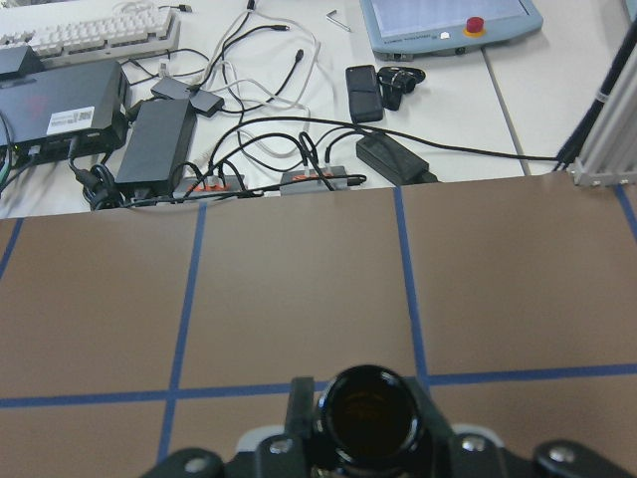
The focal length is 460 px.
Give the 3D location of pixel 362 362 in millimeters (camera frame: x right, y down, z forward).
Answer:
(41, 122, 460)

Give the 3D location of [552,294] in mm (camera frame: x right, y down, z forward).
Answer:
(236, 55, 471)

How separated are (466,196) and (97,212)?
0.462 meters

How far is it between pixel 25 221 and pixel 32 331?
0.544ft

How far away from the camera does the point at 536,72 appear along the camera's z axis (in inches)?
30.22

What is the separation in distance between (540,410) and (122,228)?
500 millimetres

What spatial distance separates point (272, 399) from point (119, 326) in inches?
7.50

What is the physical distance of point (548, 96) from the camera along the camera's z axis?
2.413 feet

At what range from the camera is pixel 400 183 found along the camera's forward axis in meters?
0.639

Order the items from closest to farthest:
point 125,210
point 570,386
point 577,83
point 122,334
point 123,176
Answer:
point 570,386 < point 122,334 < point 125,210 < point 123,176 < point 577,83

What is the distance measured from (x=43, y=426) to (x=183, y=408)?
140mm

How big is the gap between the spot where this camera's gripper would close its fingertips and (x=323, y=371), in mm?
298

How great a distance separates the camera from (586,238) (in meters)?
0.501

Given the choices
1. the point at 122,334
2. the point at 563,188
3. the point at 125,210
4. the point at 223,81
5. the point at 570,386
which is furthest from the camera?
the point at 223,81

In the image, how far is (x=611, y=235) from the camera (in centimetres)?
50.1

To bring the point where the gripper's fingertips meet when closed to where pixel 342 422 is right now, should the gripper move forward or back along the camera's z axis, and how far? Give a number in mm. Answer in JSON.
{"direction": "back", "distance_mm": 32}

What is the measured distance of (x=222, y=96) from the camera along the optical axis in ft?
2.669

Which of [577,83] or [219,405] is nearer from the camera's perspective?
[219,405]

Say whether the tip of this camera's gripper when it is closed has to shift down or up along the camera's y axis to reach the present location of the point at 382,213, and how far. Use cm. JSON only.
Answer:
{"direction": "up", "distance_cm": 9.0}

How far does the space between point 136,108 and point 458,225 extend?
1.874ft

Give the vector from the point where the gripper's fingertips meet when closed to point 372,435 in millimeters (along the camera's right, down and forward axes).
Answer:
(2, -3, -31)

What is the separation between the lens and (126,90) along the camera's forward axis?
0.818 meters

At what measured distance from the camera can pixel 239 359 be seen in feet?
1.525

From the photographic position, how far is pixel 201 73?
0.853 meters

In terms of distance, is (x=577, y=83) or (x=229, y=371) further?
(x=577, y=83)

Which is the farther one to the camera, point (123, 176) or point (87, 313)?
point (123, 176)

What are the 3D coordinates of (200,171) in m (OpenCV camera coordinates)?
(-0.187, -0.107, 0.716)
